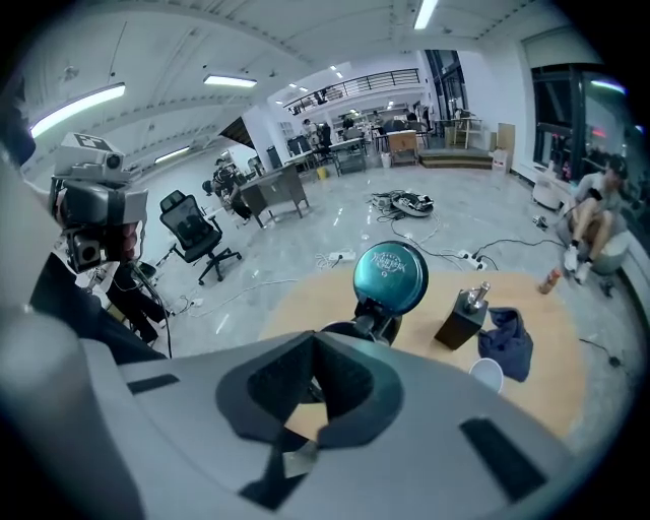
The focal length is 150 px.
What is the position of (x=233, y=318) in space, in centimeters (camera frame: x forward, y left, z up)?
(120.2, 75.6, -51.1)

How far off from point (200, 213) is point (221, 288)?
1.064 m

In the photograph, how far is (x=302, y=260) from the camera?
1.480m

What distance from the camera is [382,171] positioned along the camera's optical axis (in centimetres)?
292.3

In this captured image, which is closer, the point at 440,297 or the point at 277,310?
the point at 440,297

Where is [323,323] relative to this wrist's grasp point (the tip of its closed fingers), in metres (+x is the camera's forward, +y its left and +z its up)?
(0.317, -0.019, -0.129)

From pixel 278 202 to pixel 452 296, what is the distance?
97.95 inches

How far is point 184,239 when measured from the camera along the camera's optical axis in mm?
1604

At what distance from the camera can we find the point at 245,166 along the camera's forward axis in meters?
4.577

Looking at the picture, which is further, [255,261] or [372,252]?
[255,261]

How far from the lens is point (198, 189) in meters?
3.743

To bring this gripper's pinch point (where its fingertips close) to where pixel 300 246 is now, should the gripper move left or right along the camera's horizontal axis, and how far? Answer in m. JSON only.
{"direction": "left", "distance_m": 0.203}

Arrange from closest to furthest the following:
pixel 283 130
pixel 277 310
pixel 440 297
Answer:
pixel 440 297 < pixel 277 310 < pixel 283 130

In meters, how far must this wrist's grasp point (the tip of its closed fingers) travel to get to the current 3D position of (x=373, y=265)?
0.111

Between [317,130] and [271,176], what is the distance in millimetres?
2660

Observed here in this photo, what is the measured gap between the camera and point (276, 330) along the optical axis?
453 mm

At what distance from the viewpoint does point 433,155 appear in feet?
7.782

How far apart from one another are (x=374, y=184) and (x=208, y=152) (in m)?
5.164

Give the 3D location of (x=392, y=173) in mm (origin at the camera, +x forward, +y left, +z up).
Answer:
(2690, -1483, 1765)

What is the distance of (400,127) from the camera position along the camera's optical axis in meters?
2.750

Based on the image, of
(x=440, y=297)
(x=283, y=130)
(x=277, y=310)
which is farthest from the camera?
(x=283, y=130)

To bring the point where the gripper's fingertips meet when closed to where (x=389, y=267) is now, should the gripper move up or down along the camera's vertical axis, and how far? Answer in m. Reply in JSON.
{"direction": "up", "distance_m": 0.045}

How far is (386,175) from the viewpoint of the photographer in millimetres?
2669

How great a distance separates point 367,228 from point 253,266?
1.324 metres

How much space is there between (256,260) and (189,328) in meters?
1.076

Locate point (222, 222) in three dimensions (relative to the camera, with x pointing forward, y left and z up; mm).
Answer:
(2309, 1621, 632)

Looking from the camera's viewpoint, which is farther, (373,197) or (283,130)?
(283,130)
